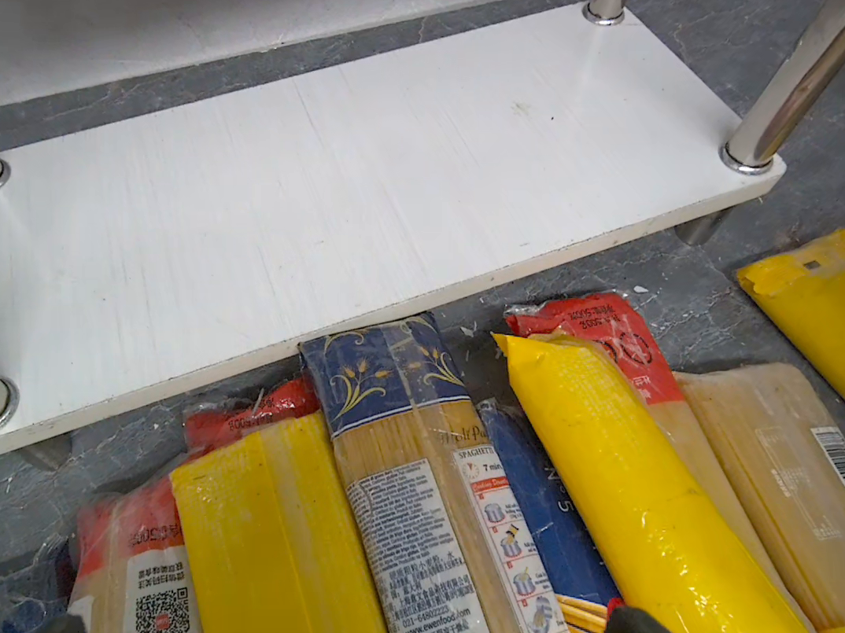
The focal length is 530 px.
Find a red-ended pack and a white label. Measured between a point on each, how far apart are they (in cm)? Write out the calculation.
Red-ended pack: at (596, 318), depth: about 31.5 cm
White label: at (434, 616), depth: about 20.9 cm
Difference across the image: about 16.2 cm
Depth difference = 31.5 - 20.9 = 10.6 cm
Straight-line distance = sqrt(difference across the image^2 + depth difference^2) = sqrt(16.2^2 + 10.6^2) = 19.4 cm
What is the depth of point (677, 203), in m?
0.32
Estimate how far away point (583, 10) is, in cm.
41.2
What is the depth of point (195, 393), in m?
0.34
